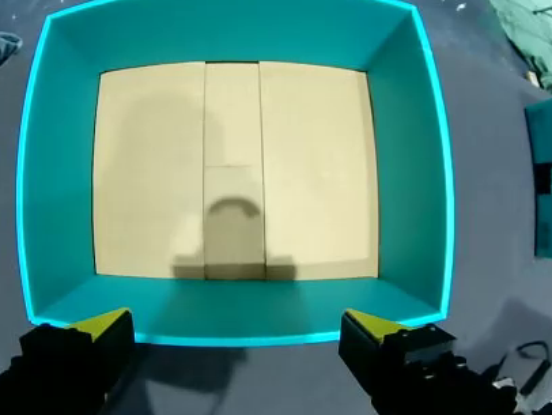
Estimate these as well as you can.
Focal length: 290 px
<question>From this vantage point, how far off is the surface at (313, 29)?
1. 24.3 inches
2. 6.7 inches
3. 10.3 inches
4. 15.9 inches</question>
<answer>3.</answer>
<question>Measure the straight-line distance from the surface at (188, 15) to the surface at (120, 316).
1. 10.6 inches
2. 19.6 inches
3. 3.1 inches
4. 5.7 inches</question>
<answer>1.</answer>
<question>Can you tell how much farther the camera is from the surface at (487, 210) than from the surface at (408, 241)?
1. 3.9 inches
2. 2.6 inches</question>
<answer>1.</answer>
